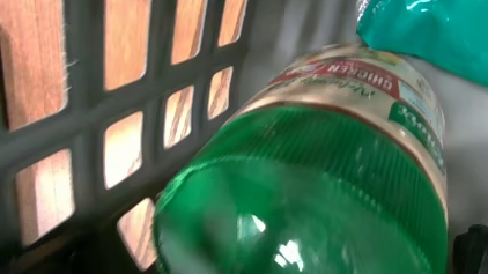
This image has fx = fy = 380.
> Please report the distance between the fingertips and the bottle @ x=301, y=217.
Straight-line range from the fingertips to the bottle @ x=301, y=217: 0.028m.
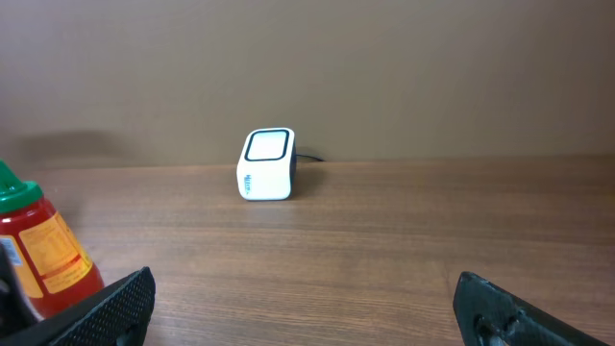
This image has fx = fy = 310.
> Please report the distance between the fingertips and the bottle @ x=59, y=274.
Straight-line range from the fingertips to the bottle @ x=59, y=274: 0.324m.
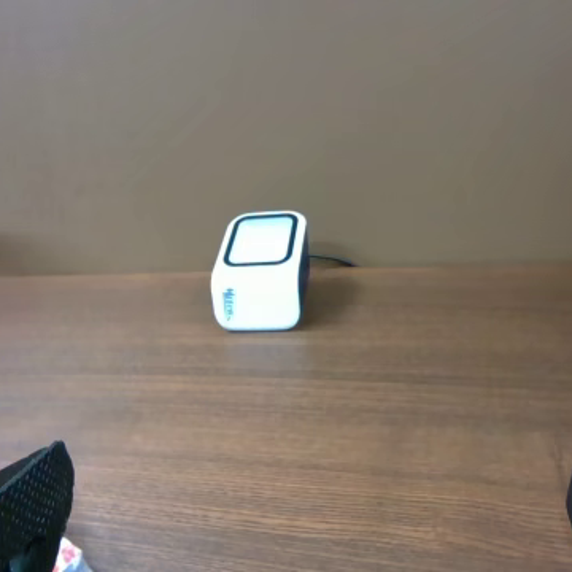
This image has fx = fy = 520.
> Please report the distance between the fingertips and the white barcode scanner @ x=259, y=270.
Straight-line range from the fingertips to the white barcode scanner @ x=259, y=270: 0.422m.
